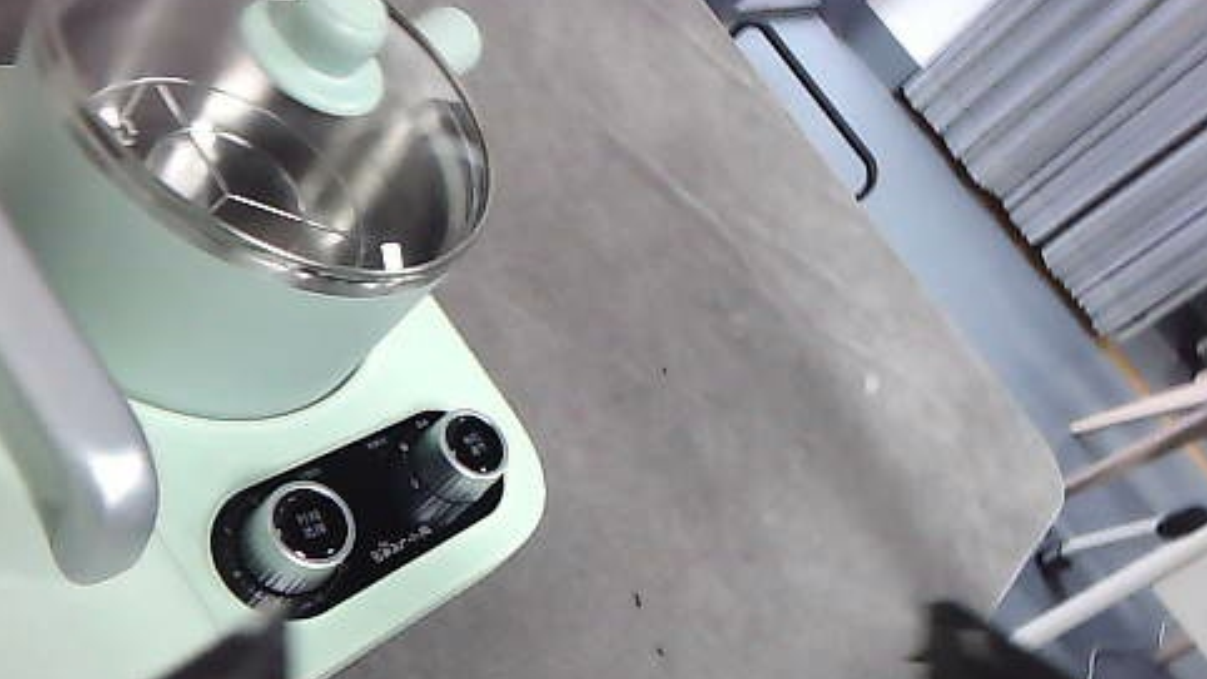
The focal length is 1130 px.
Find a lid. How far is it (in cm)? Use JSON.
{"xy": [291, 124], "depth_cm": 38.2}
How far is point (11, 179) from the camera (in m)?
0.363
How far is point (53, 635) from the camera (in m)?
0.302
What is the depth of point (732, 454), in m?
0.669
